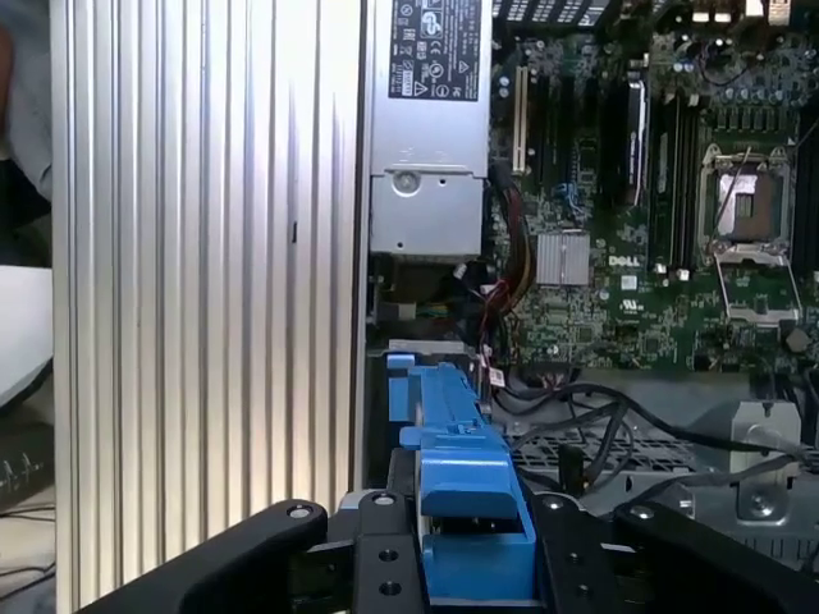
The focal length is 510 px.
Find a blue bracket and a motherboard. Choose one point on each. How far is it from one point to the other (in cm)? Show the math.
Blue bracket: at (467, 480), depth: about 10.3 cm
Motherboard: at (649, 216), depth: about 43.2 cm
Gap in the image plane: about 22.7 cm
Depth gap = 43.2 - 10.3 = 32.9 cm
Distance = sqrt(gap in the image plane^2 + depth gap^2) = sqrt(22.7^2 + 32.9^2) = 40.0 cm
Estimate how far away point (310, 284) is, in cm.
46.5
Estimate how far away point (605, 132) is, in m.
0.419
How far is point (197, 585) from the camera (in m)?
0.082
